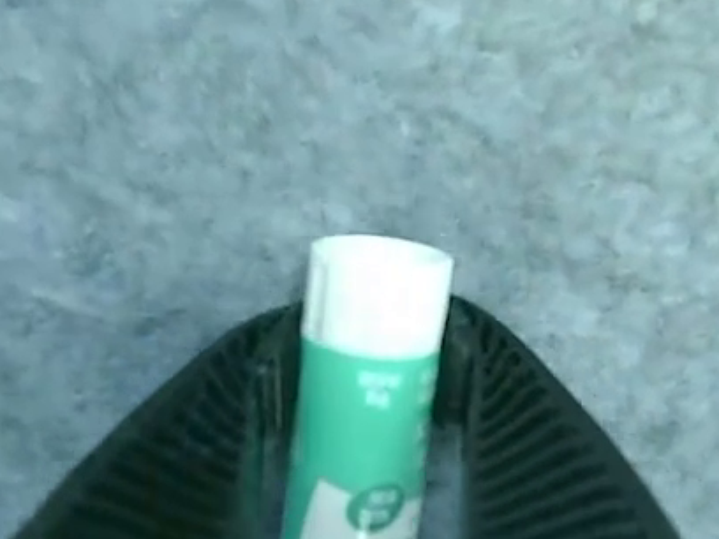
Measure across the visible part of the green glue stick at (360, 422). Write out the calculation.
Real size ≈ 1.9 cm
Opposite edges: (297, 416), (429, 429)
Size in the image = √((429 − 297)² + (429 − 416)²) = 133 px
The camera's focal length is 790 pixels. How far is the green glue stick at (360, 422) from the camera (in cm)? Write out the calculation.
Distance from the camera = focal length × real size ÷ size in the image = 790 × 1.9 ÷ 133 = 11.3 cm
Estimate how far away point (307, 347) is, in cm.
11.3
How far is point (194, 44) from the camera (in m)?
0.12
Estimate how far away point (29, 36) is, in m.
0.12
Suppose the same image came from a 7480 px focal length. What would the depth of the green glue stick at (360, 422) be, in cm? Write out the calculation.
Distance from the camera = focal length × real size ÷ size in the image = 7480 × 1.9 ÷ 133 = 106.9 cm
